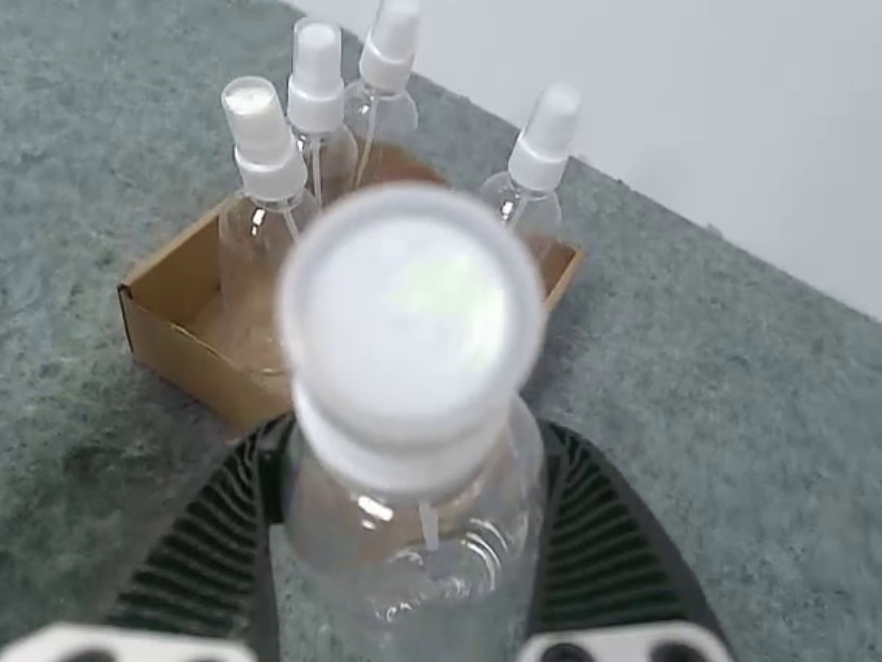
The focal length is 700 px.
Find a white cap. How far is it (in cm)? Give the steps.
Position in the image: (268, 158)
Opposite edges: (245, 76), (281, 198)
Apparent size = sqrt((281 - 245)^2 + (198 - 76)^2) = 127 px
True size ≈ 4.4 cm
Distance from the camera = focal length * true size / apparent size = 700 * 4.4 / 127 = 24.3 cm
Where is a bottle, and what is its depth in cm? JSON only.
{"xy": [409, 306], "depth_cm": 7.0}
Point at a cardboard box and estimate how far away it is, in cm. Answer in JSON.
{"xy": [169, 296], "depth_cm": 31.3}
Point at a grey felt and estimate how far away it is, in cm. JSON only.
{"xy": [758, 406], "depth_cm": 38.2}
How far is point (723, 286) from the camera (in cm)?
43.7
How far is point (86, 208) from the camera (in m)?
0.368
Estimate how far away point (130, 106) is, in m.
0.425
